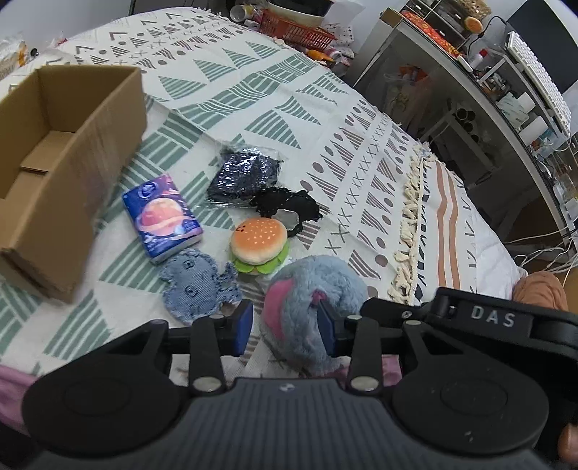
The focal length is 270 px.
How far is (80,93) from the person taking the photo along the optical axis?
0.179 m

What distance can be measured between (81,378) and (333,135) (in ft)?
1.344

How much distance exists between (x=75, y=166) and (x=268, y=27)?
605 mm

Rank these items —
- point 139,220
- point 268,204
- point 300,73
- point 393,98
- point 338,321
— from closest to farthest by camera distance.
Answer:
point 338,321 → point 139,220 → point 268,204 → point 300,73 → point 393,98

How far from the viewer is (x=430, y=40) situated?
37.3 cm

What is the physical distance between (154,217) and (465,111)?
3.005 ft

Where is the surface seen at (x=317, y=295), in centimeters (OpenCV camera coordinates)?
(2.1, 3.6, 17.4)

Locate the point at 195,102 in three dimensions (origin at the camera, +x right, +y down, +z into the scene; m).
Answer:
(-0.121, -0.186, 0.313)

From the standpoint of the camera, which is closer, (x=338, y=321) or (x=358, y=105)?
(x=338, y=321)

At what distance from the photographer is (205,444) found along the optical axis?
0.130 feet

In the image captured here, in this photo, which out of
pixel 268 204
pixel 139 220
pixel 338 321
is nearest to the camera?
pixel 338 321

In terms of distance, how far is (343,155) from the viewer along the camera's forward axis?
37.8 centimetres

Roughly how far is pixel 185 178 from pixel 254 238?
0.105m

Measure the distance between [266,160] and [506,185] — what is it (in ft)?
3.498

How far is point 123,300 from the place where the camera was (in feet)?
0.588

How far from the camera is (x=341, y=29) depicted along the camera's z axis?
0.737m

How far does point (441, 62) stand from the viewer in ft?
1.319

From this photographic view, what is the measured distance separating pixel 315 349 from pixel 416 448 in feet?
0.475

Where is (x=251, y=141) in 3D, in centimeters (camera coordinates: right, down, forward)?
(-4.1, -11.9, 30.3)

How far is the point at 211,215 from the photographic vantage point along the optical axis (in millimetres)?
248

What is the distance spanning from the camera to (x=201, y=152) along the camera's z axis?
0.895 ft

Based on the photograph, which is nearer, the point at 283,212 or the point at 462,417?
the point at 462,417

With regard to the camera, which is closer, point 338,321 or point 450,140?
point 338,321
